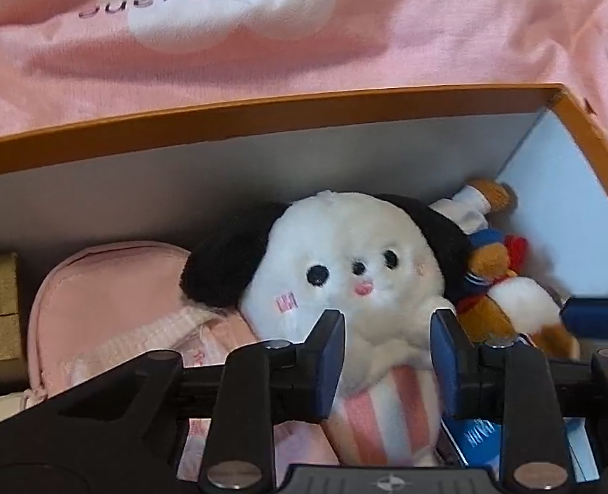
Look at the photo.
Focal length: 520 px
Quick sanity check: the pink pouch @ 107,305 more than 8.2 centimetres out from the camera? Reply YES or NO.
YES.
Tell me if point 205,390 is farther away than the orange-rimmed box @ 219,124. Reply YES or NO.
NO.
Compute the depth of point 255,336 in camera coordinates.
18.8 centimetres from the camera.
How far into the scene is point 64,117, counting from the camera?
It's roughly 25.9 centimetres from the lens.
